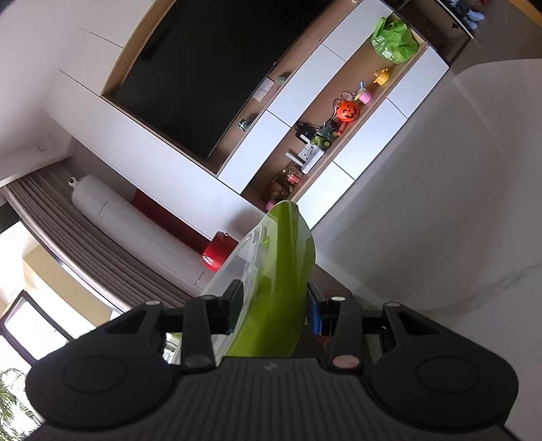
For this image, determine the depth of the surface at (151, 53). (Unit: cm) 140
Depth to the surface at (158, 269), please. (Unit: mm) 1828
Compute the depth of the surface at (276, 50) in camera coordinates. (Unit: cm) 138
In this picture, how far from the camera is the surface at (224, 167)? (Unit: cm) 166
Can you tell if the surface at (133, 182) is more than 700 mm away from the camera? Yep.
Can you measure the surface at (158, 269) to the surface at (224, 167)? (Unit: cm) 94
